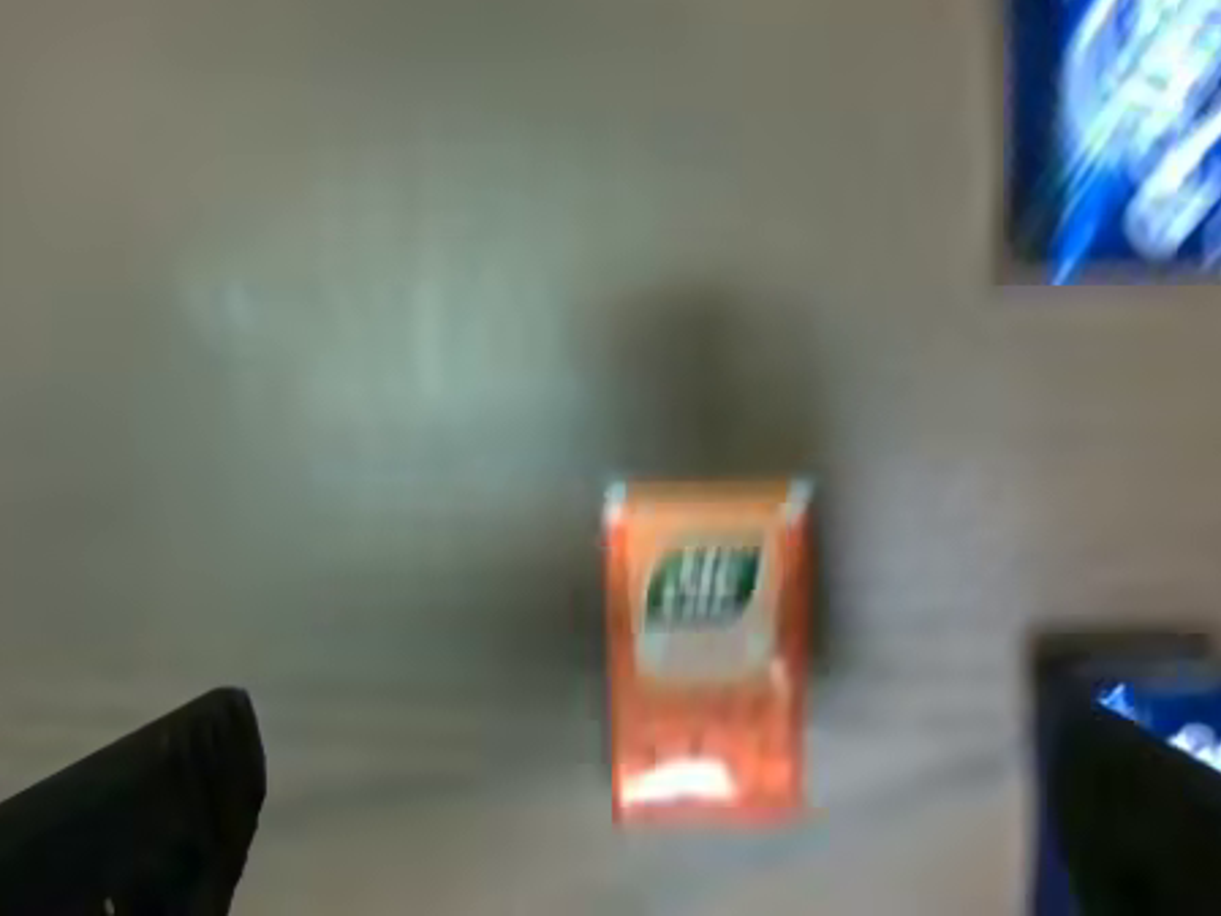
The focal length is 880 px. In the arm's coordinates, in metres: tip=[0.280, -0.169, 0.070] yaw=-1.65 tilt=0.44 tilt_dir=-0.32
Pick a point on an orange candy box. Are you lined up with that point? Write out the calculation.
Orange candy box: at (708, 650)
Spot straight below the gripper: (621, 616)
Error right in the picture ≈ 0.016 m
Error up in the picture ≈ -0.006 m
Picture right, in the arm's axes = (cos(yaw), sin(yaw)) = (cos(-1.65), sin(-1.65)) = (-0.079, -0.997)
Picture up, in the arm's axes = (-sin(yaw), cos(yaw)) = (0.997, -0.079)
Move = error right * picture right + error up * picture up = 0.016 * (-0.079, -0.997) + (-0.006) * (0.997, -0.079) = (-0.007, -0.015) m
Target = tip + move = (0.280, -0.169) + (-0.007, -0.015) = (0.273, -0.184) m
Length of the move = sqrt((-0.007)^2 + (-0.015)^2) = 0.017 m
Lined up (within 0.02 m)? 0.017 < 0.02, so yes
